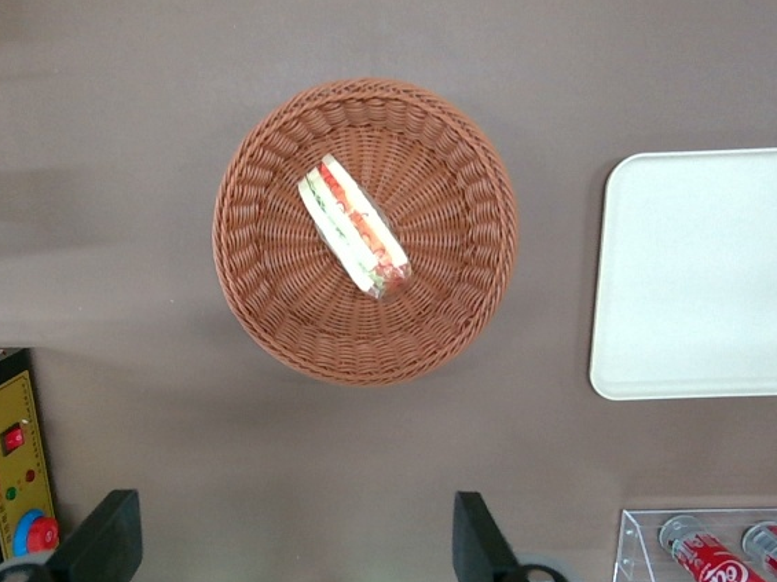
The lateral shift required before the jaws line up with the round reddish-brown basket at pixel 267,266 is 6.3 cm left.
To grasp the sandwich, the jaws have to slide right.
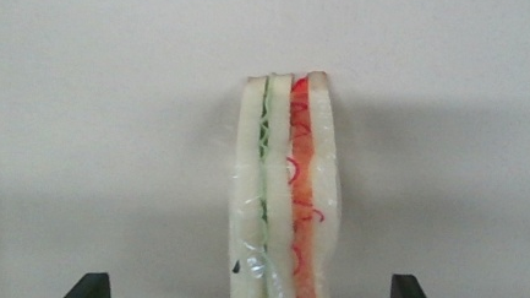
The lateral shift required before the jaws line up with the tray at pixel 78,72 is 10.7 cm left.
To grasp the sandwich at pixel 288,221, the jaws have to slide right.
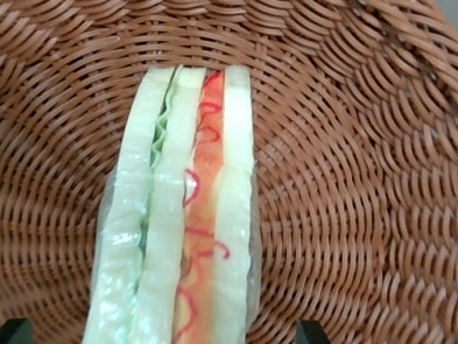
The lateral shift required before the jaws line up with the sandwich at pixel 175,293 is 0.4 cm right.
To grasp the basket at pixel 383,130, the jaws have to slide right.
